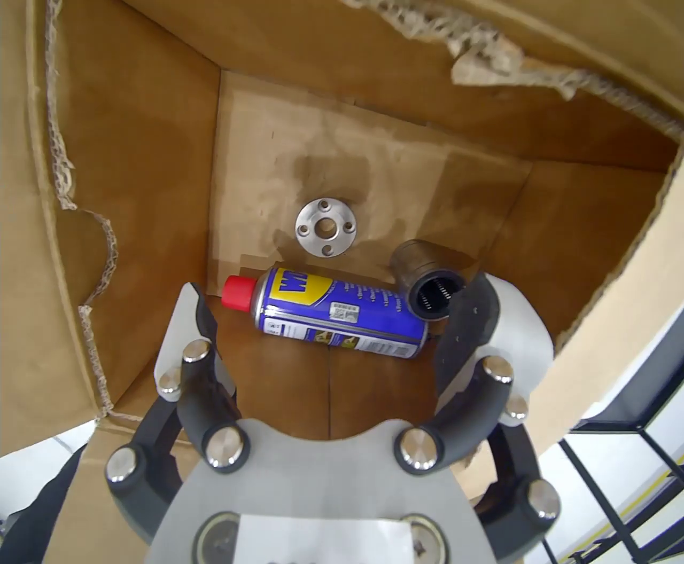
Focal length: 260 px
I need the width of the blue spray can near [342, 316]. Round it. Tell me briefly. That'd be about 6 centimetres.
What's the end-to-end length of the blue spray can near [342, 316]? Round it. Tell me briefly. I'd guess 19 centimetres.
Which one is less deep in the scene, the box near [133, 187] or the round metal flange near [322, 228]? Tell me briefly. The box.
Find the depth of the blue spray can near [342, 316]. Round it. Tell me briefly. The depth is 23 centimetres.
